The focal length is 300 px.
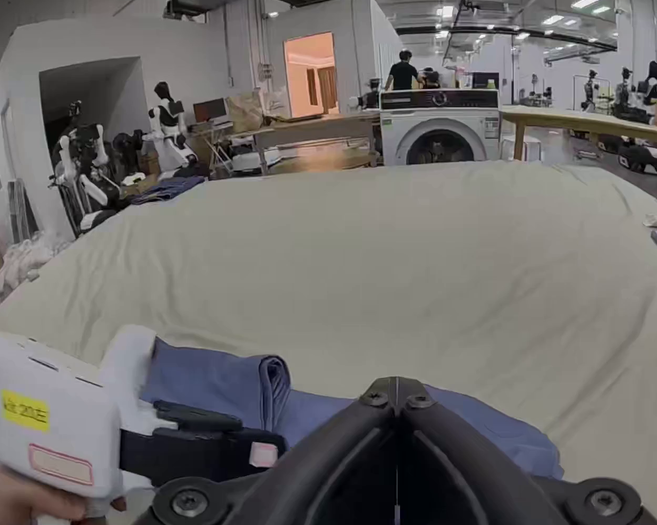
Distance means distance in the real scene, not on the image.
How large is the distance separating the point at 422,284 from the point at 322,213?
0.357m

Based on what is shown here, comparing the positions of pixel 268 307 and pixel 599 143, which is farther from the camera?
pixel 599 143

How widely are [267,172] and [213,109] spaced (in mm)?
4177

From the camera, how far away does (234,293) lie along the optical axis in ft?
1.503

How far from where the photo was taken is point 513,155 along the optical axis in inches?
49.15

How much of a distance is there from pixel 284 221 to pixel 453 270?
40.8cm

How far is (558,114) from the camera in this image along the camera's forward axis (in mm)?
1013

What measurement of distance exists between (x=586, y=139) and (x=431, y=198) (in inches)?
246.42

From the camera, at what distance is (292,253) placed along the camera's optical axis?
21.15 inches

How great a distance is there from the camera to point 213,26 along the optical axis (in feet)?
15.773

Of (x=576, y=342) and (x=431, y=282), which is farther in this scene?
(x=431, y=282)

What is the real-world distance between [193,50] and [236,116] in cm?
489.1

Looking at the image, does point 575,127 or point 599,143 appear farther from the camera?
point 599,143

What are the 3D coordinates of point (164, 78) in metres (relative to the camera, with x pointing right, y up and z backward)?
(-3.086, 3.097, -4.223)

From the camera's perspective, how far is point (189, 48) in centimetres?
450.8

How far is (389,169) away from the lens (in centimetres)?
99.7

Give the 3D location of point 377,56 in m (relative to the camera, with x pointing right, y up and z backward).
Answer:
(0.837, 4.407, -5.357)

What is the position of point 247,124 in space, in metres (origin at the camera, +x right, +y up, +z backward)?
(-0.511, 0.797, -1.636)

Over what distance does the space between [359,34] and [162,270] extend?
6.436 metres

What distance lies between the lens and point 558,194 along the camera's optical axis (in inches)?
22.83

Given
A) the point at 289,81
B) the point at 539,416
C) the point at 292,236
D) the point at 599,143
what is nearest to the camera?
the point at 539,416

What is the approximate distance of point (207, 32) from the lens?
4.732 m

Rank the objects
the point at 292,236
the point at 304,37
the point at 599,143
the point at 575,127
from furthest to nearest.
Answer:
the point at 304,37 > the point at 599,143 > the point at 575,127 > the point at 292,236
